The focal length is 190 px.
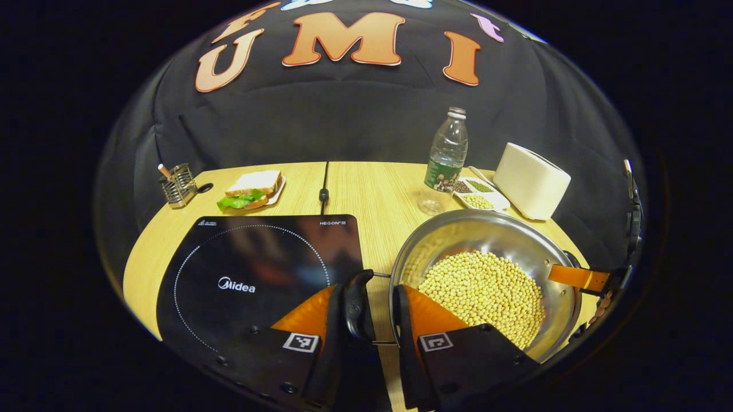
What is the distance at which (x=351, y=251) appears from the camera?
192mm

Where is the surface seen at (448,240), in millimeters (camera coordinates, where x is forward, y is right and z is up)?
(225, 110, -49)

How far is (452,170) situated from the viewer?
280 millimetres

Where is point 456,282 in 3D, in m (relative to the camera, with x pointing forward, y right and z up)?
(0.194, 0.114, -0.109)

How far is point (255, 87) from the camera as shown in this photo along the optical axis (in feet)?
1.292

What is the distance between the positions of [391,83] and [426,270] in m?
0.601

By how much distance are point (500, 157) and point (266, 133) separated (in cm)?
101.0

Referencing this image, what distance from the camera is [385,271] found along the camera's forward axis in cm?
22.6

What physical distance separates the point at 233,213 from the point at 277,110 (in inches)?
16.47

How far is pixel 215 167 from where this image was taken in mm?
572

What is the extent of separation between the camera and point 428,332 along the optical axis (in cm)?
7.1

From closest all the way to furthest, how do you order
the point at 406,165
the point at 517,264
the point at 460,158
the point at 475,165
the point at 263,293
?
the point at 263,293, the point at 517,264, the point at 460,158, the point at 406,165, the point at 475,165

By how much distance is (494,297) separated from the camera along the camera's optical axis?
0.164 metres

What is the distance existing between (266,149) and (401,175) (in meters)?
0.487

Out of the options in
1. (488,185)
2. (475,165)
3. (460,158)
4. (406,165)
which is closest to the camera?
(460,158)

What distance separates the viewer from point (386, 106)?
51.7 cm

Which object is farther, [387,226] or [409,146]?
[409,146]

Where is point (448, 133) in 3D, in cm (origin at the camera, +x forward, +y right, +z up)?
(25.4, 13.4, 13.8)

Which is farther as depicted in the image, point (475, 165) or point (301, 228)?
point (475, 165)

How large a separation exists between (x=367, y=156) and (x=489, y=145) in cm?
55.5

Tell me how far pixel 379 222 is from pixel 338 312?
8.82 inches

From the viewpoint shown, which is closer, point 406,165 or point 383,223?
point 383,223

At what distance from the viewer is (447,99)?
0.503 m
